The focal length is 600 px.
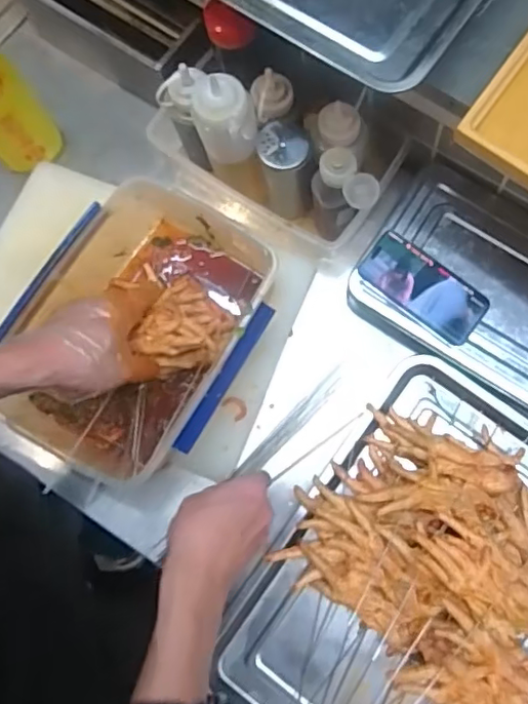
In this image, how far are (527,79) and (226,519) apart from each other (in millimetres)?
491

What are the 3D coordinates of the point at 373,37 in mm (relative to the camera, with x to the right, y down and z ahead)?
(110, -312, 553)

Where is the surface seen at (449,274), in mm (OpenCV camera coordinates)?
(230, -97, 698)

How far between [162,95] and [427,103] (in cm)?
29.9

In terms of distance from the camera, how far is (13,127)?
2.475 feet

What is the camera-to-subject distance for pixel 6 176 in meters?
0.85

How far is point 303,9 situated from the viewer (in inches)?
22.40

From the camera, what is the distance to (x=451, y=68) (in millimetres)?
545

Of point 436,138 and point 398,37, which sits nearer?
point 398,37

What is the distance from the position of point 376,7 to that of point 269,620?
2.119 ft

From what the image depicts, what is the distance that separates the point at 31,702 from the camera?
43.8cm

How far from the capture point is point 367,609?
2.031ft

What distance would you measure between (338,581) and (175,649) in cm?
19.9

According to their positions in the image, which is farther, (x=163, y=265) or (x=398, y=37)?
(x=163, y=265)

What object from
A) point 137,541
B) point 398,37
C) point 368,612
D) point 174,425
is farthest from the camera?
point 137,541

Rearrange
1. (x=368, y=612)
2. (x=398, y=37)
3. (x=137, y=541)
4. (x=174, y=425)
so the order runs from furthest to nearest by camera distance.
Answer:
1. (x=137, y=541)
2. (x=174, y=425)
3. (x=368, y=612)
4. (x=398, y=37)

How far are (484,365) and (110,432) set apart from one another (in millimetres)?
449

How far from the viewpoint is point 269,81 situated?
652mm

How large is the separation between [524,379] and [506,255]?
15.7 cm

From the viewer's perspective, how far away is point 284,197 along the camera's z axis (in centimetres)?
78.3

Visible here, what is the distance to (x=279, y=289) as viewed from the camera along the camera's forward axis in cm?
75.7

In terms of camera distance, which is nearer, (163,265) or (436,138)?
(436,138)

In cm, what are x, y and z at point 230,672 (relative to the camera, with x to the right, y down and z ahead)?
(-2.5, 32.4, 67.2)
